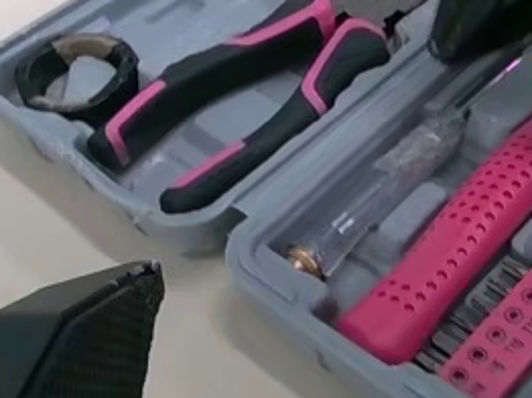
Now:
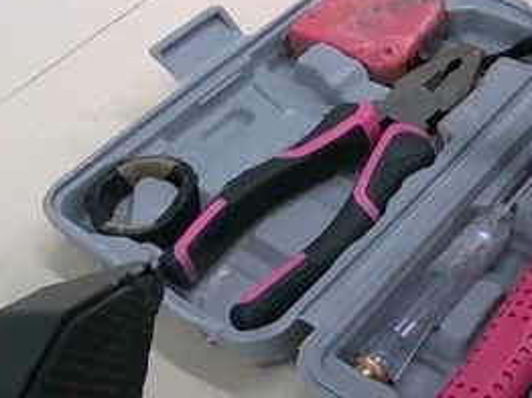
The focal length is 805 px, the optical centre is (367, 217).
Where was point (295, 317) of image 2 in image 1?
[228, 204]
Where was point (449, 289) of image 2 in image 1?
[392, 189]
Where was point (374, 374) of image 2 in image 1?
[306, 267]
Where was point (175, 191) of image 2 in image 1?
[113, 72]
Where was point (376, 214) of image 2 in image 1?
[323, 108]
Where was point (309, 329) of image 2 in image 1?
[241, 218]
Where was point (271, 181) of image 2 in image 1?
[215, 68]
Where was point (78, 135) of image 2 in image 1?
[15, 9]
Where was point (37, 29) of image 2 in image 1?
out of view
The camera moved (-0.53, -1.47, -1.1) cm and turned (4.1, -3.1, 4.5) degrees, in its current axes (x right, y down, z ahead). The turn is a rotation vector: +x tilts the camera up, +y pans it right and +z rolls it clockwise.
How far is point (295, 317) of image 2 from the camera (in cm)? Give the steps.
In image 1: (228, 204)
Lens distortion: small
Without the rotation = (228, 204) rotated by (-4.1, 3.1, -4.5) degrees = (274, 271)
Shift in y = 271 − 317 = -46 px
Pixels from centre = 271 − 217 = 54 px
Depth = (focal length × move down − pixels from centre × move ahead) / shift = (805 × (-1.47) − 54 × (-1.1)) / (-46) = (-1183.35 − (-59.4)) / (-46) = -1123.95 / (-46) = 24.4 cm
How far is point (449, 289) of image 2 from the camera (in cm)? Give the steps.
In image 1: (392, 189)
Lens distortion: small
Without the rotation = (392, 189) rotated by (-4.1, 3.1, -4.5) degrees = (436, 243)
Shift in y = 243 − 289 = -46 px
Pixels from centre = 243 − 217 = 26 px
Depth = (focal length × move down − pixels from centre × move ahead) / shift = (805 × (-1.47) − 26 × (-1.1)) / (-46) = (-1183.35 − (-28.6)) / (-46) = -1154.75 / (-46) = 25.1 cm
